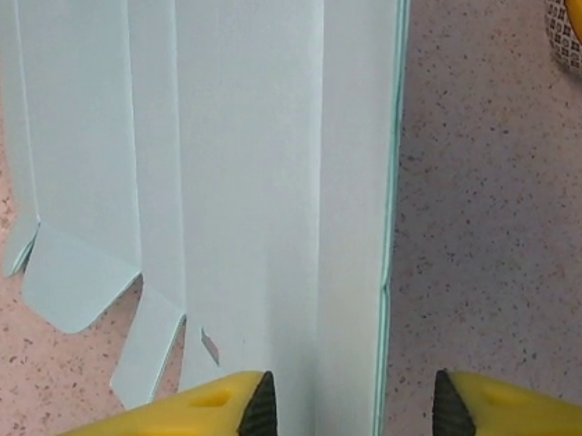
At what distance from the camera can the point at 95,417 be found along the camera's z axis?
1.071ft

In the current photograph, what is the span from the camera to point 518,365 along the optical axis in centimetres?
38.3

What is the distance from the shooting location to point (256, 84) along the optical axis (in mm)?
129

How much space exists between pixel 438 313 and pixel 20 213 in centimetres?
27.0

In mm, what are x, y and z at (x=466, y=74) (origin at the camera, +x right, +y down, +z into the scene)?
(135, -111, 405)

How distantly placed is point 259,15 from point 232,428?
9.0cm

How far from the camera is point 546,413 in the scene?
70mm

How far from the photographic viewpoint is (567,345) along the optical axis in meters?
0.392

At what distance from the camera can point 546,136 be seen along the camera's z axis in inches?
16.22

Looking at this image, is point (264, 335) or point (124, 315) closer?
point (264, 335)

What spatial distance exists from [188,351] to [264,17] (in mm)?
128

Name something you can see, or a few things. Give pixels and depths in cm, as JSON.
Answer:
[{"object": "paper box", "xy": [249, 107], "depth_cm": 13.5}]

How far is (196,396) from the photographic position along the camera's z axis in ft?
0.267

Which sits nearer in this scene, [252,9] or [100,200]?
[252,9]

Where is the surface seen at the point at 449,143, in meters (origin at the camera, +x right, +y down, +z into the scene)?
(0.118, -0.056, 0.394)

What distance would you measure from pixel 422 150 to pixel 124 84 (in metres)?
0.235

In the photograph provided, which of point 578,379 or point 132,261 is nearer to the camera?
point 132,261

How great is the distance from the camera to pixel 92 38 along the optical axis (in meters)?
0.228
